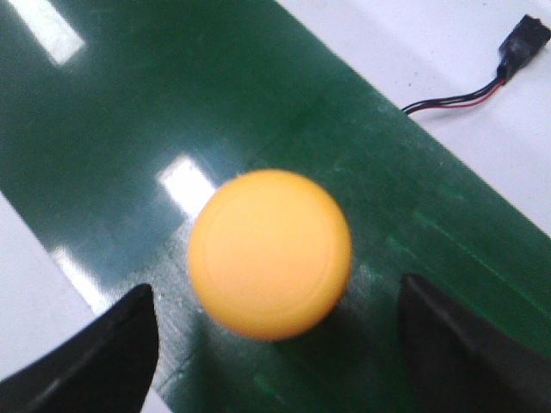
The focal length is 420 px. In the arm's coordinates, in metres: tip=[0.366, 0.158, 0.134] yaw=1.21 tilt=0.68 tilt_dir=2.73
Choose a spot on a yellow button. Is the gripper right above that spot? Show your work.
Yellow button: at (270, 254)
Where the gripper would land: (283, 312)
Error right in the picture: about -0.003 m
Error up in the picture: about 0.012 m
Picture right, in the arm's axes = (cos(yaw), sin(yaw)) = (cos(1.21), sin(1.21)) = (0.353, 0.936)
Picture up, in the arm's axes = (-sin(yaw), cos(yaw)) = (-0.936, 0.353)
Move = error right * picture right + error up * picture up = -0.003 * (0.353, 0.936) + 0.012 * (-0.936, 0.353) = (-0.012, 0.001) m
Goal = tip + move = (0.366, 0.158) + (-0.012, 0.001) = (0.354, 0.159) m
Distance to move = sqrt((-0.012)^2 + 0.001^2) = 0.012 m
Lined up (within 0.02 m)? 0.012 < 0.02, so yes
